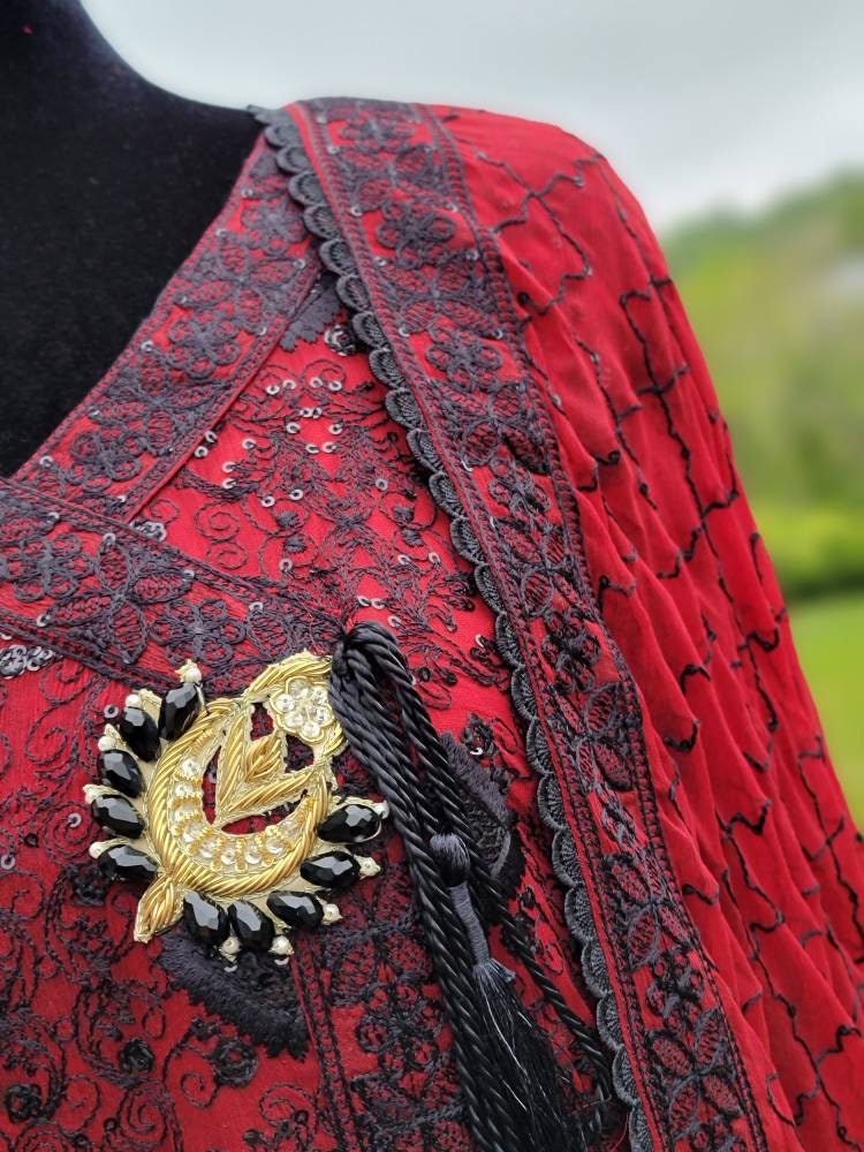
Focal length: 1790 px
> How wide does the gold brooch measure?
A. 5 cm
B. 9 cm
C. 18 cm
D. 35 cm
B
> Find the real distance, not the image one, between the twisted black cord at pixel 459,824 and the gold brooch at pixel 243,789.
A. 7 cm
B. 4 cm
A
